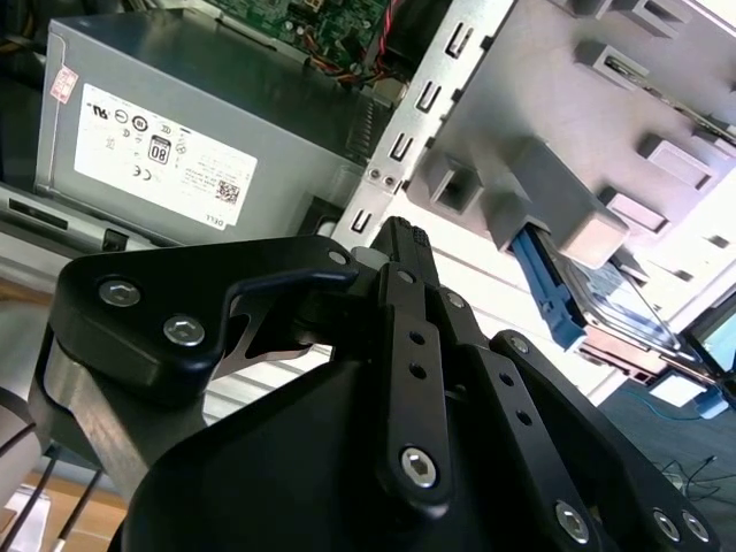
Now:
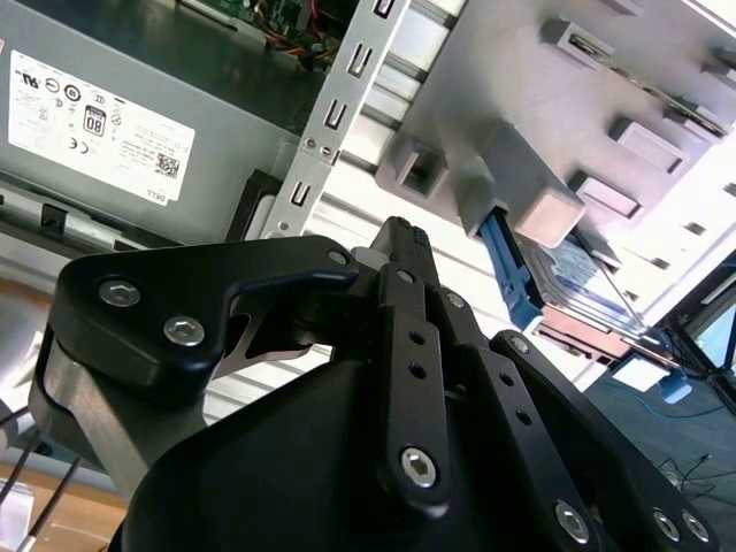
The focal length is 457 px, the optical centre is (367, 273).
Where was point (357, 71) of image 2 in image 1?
[424, 107]
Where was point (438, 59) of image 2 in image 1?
[473, 78]
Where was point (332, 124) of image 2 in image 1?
[397, 156]
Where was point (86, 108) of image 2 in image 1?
[152, 138]
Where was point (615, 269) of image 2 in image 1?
[643, 283]
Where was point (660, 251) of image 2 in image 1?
[684, 263]
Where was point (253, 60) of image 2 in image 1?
[298, 82]
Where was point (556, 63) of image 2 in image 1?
[589, 84]
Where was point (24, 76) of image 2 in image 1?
[95, 108]
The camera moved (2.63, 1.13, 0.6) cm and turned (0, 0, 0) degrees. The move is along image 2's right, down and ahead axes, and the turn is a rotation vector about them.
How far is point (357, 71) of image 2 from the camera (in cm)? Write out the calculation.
In image 1: (424, 107)
Lens distortion: small
Corrected for the turn = (424, 107) rotated by (0, 0, 0) degrees = (424, 107)
Disparity in x = 424 - 357 = 67 px
Pixels from centre = 424 - 367 = 57 px
Depth = (focal length * move right - pixels from centre * move ahead) / disparity = (457 * 2.63 - 57 * 0.6) / 67 = (1201.91 - 34.2) / 67 = 1167.71 / 67 = 17.4 cm
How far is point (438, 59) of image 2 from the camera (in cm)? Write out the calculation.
In image 1: (473, 78)
Lens distortion: small
Corrected for the turn = (473, 78) rotated by (0, 0, 0) degrees = (473, 78)
Disparity in x = 473 - 438 = 35 px
Pixels from centre = 473 - 367 = 106 px
Depth = (focal length * move right - pixels from centre * move ahead) / disparity = (457 * 2.63 - 106 * 0.6) / 35 = (1201.91 - 63.6) / 35 = 1138.31 / 35 = 32.5 cm
